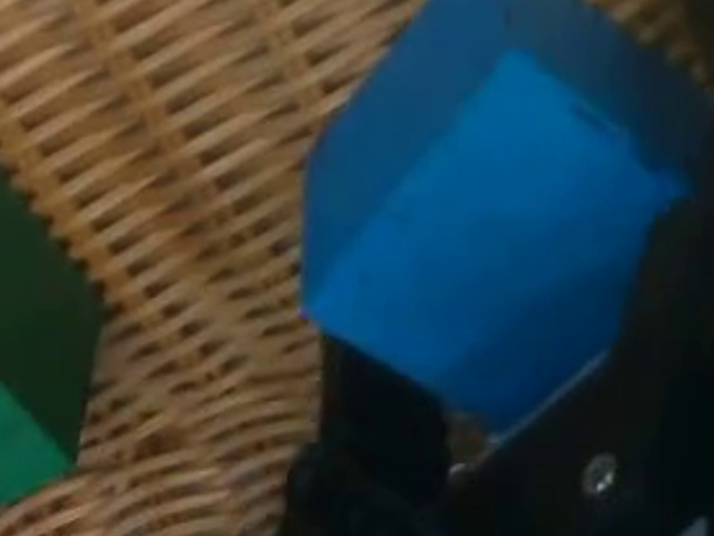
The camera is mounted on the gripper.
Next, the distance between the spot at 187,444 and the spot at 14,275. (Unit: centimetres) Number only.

6

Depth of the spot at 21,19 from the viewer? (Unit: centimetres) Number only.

26

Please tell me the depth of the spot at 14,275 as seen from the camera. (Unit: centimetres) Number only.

26

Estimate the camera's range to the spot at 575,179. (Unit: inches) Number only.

8

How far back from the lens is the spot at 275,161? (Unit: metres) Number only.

0.27

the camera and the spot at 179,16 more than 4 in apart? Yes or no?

Yes

